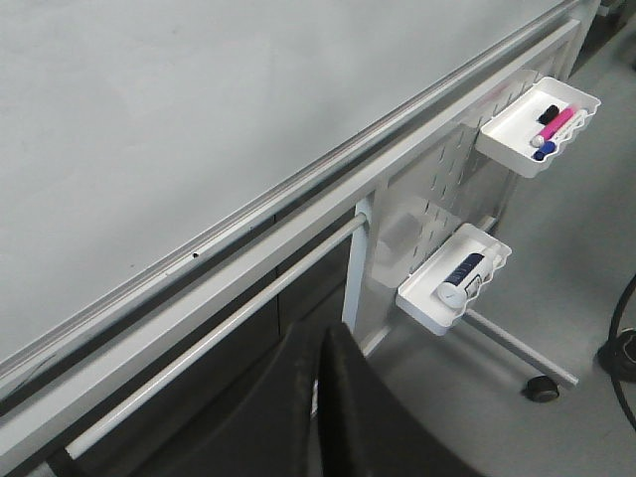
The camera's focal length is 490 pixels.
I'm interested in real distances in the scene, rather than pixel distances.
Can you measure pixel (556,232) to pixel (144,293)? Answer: 145.5 cm
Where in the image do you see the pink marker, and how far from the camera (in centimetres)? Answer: (557,124), 63.9 cm
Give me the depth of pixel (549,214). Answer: 152.1 cm
